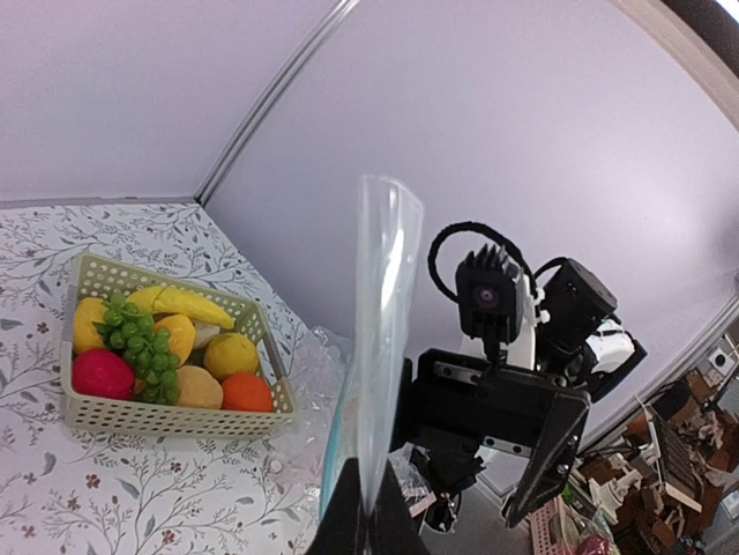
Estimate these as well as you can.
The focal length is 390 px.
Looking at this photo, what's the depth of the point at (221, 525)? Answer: 0.363 m.
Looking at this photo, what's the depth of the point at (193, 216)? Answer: 0.804 m.
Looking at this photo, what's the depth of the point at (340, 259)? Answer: 0.829 m.
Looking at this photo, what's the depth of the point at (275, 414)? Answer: 0.452 m.
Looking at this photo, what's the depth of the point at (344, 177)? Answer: 0.800 m.
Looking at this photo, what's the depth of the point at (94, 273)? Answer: 0.425 m.
